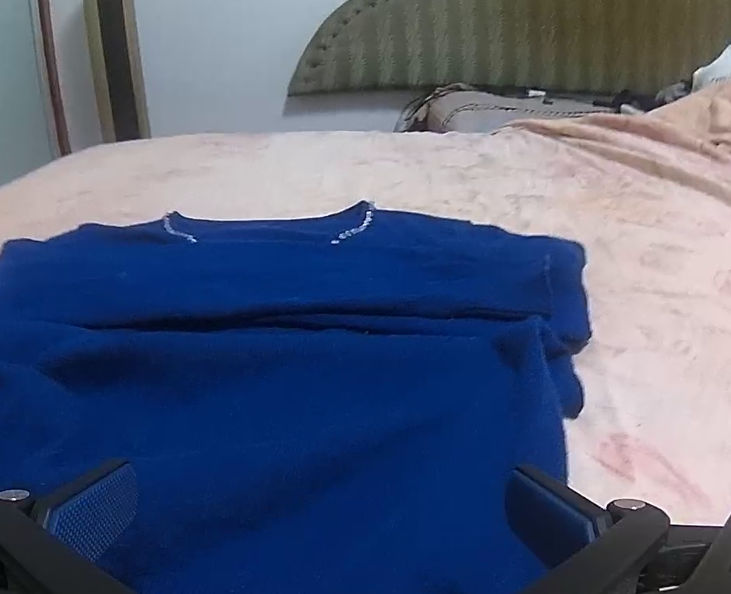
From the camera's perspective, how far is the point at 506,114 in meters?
1.269

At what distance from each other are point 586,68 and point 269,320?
161.8cm

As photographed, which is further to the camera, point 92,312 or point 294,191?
point 294,191

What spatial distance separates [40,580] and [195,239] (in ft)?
1.527

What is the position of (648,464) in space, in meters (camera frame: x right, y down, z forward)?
(0.137, 0.078, 0.246)

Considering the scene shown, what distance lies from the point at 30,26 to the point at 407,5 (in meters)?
1.138

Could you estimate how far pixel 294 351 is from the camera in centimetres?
30.1

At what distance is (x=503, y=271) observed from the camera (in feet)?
1.335

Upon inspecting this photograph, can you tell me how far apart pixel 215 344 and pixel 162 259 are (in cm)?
18.5

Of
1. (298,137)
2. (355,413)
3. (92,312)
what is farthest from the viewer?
(298,137)

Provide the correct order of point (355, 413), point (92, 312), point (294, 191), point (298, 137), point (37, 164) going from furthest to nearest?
point (37, 164), point (298, 137), point (294, 191), point (92, 312), point (355, 413)

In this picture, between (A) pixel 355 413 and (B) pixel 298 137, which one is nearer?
(A) pixel 355 413

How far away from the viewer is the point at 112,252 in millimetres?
484

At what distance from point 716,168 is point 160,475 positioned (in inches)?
28.41

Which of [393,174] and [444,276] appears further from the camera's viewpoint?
[393,174]

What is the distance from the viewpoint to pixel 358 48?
5.220 feet

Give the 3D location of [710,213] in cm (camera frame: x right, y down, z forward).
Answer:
(37.6, -9.6, 54.9)

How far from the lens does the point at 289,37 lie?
5.258ft

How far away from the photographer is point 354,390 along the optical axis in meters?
0.281

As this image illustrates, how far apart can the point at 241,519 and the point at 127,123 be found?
4.898 ft

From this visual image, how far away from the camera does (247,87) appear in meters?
1.667

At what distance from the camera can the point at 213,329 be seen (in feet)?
1.210

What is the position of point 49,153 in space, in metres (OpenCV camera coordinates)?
(-0.980, -0.466, 1.588)
